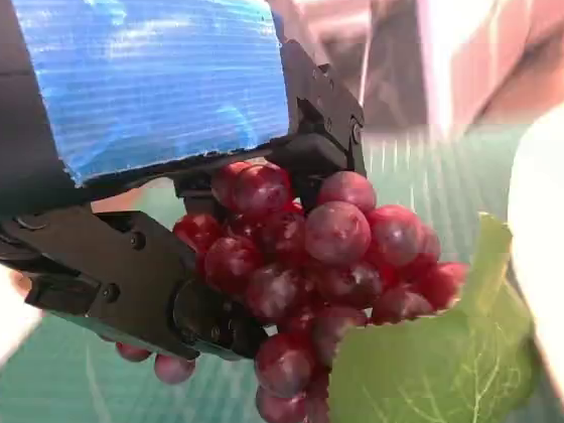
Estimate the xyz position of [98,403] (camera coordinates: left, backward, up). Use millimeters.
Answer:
(97, -207, -102)

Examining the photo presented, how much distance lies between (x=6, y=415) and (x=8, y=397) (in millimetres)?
14

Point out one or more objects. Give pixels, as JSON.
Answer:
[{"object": "green leaf", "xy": [428, 381]}]

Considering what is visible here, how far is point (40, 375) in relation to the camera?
0.239 m

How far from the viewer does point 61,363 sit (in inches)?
9.51

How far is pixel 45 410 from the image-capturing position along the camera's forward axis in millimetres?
215

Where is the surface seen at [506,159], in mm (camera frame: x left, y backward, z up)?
(-168, -292, 39)

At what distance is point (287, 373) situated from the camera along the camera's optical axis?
0.320 feet

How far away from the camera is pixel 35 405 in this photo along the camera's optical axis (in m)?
0.221

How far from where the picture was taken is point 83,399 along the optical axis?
0.213 m

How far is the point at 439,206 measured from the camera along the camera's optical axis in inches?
10.51

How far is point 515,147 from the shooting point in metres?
0.304
